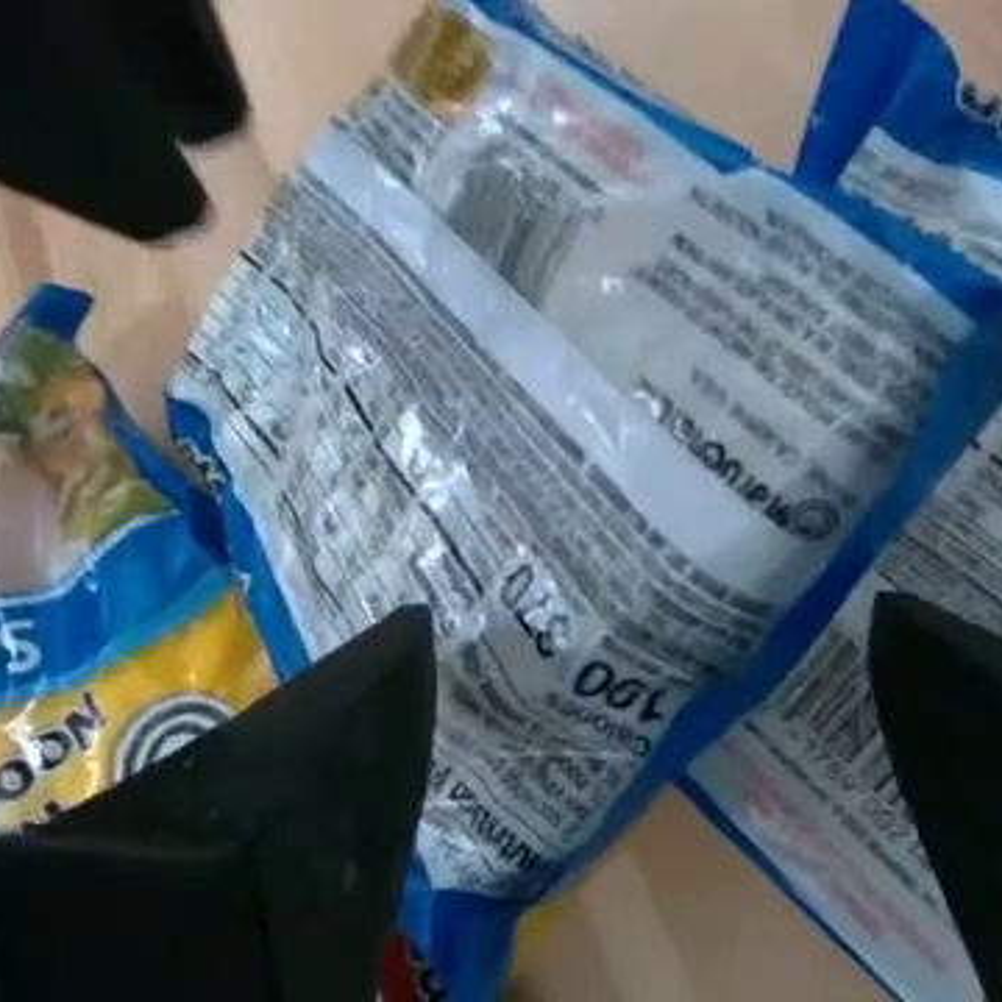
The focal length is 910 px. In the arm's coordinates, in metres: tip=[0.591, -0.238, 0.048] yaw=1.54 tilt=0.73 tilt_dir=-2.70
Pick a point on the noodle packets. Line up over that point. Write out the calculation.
Noodle packets: pixel (588, 527)
Spot straight below the gripper: (649, 656)
Gap right in the image ~ -0.003 m
Gap up in the image ~ 0.014 m
Image right, in the arm's axes = (cos(yaw), sin(yaw)) = (cos(1.54), sin(1.54)) = (0.031, 1.000)
Image up, in the arm's axes = (-sin(yaw), cos(yaw)) = (-1.000, 0.031)
Move = gap right * image right + gap up * image up = -0.003 * (0.031, 1.000) + 0.014 * (-1.000, 0.031) = (-0.014, -0.003) m
Target = tip + move = (0.591, -0.238) + (-0.014, -0.003) = (0.577, -0.241) m
Distance to move = sqrt((-0.014)**2 + (-0.003)**2) = 0.014 m
Lined up already (within 0.02 m)? 0.014 < 0.02, so yes
